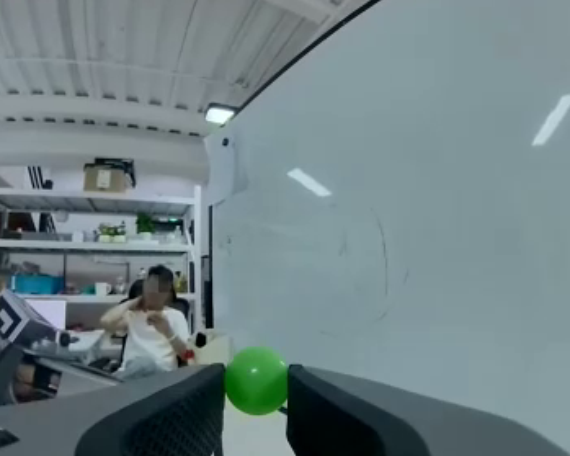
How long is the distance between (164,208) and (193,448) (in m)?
2.569

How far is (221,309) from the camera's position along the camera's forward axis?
79.5 cm

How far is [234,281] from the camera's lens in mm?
748

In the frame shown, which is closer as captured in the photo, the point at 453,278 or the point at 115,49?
the point at 453,278

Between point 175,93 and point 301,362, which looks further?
point 175,93

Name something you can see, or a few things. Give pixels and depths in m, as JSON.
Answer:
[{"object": "green magnet", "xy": [257, 381], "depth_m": 0.096}]

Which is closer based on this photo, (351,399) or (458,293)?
(351,399)

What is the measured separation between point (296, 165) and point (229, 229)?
1.081 ft

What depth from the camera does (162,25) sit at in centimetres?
147.4

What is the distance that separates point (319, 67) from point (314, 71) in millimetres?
17

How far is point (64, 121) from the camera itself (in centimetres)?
220.1

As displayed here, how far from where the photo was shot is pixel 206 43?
1748 mm

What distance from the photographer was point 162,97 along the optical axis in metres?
2.295

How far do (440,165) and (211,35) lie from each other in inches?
84.30

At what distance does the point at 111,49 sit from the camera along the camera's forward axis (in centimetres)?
154.2

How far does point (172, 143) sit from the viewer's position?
294.8 centimetres

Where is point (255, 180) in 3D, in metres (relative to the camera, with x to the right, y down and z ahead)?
(-0.086, -0.141, 0.719)

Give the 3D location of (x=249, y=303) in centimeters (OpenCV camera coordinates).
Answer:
(-10.2, 21.7, 68.3)
